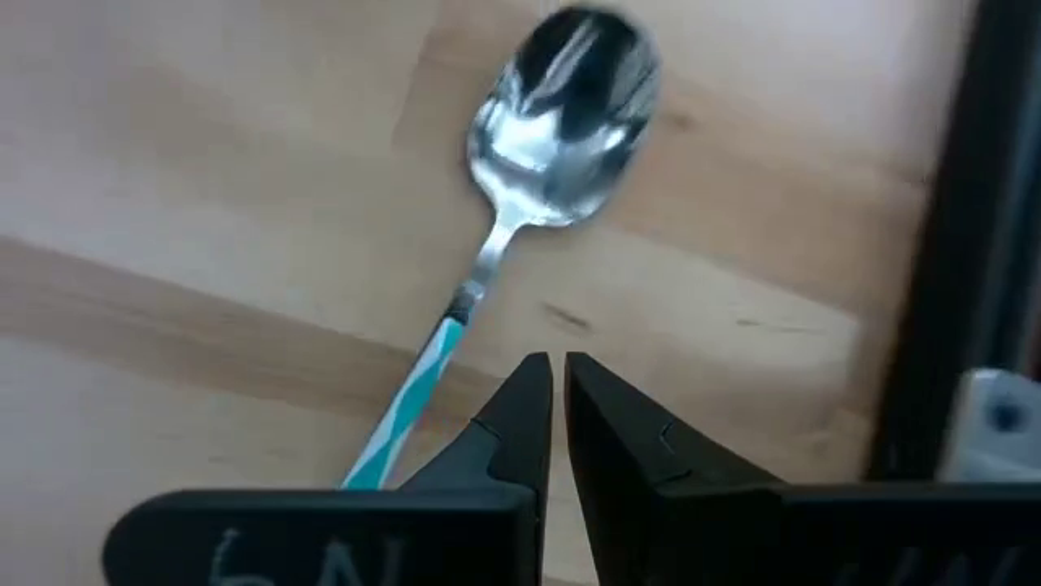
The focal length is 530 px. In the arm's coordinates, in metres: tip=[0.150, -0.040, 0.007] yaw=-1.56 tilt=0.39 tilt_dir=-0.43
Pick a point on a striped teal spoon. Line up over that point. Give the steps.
Striped teal spoon: at (560, 106)
Where the gripper would land: (544, 362)
Error right in the image ≈ 0.000 m
Error up in the image ≈ 0.059 m
Image right, in the arm's axes = (cos(yaw), sin(yaw)) = (cos(-1.56), sin(-1.56)) = (0.011, -1.000)
Image up, in the arm's axes = (-sin(yaw), cos(yaw)) = (1.000, 0.011)
Move = error right × image right + error up × image up = 0.000 × (0.011, -1.000) + 0.059 × (1.000, 0.011) = (0.059, 0.001) m
Goal = tip + move = (0.150, -0.040) + (0.059, 0.001) = (0.209, -0.039) m
Distance to move = √(0.059² + 0.001²) = 0.059 m
Lined up to begin with (within 0.02 m)? 0.059 ≥ 0.02, so no
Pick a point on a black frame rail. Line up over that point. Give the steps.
Black frame rail: at (976, 212)
Where the gripper would land: (544, 362)
Error right in the image ≈ 0.120 m
Error up in the image ≈ 0.040 m
Image right, in the arm's axes = (cos(yaw), sin(yaw)) = (cos(-1.56), sin(-1.56)) = (0.011, -1.000)
Image up, in the arm's axes = (-sin(yaw), cos(yaw)) = (1.000, 0.011)
Move = error right × image right + error up × image up = 0.120 × (0.011, -1.000) + 0.040 × (1.000, 0.011) = (0.041, -0.120) m
Goal = tip + move = (0.150, -0.040) + (0.041, -0.120) = (0.191, -0.160) m
Distance to move = √(0.041² + (-0.120)²) = 0.127 m
Lined up to begin with (within 0.02 m)? 0.127 ≥ 0.02, so no
